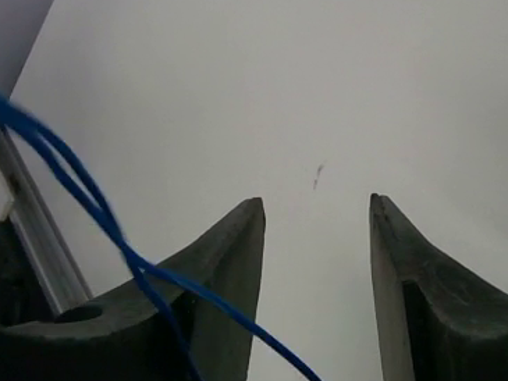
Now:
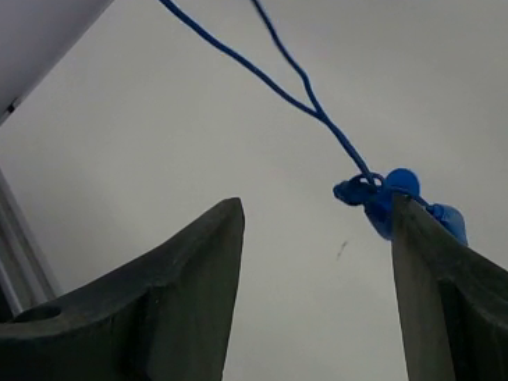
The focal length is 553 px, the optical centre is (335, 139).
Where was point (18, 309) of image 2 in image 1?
[45, 282]
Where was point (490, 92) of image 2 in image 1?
out of view
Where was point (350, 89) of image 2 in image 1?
out of view
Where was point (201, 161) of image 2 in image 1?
[173, 101]
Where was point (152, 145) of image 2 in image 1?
[130, 92]
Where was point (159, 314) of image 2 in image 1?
on the gripper
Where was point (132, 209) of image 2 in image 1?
[120, 165]
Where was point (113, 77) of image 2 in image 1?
[90, 26]
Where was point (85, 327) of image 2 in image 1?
on the gripper
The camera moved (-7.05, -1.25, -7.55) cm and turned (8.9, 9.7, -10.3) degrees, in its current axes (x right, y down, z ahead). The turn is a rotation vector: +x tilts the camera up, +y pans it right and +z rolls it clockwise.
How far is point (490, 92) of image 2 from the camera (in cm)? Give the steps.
Same point in image 1: out of view, so can't triangulate
Depth ≈ 36.0 cm
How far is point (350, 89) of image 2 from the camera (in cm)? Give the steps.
Same point in image 1: out of view, so can't triangulate
Depth ≈ 41.3 cm
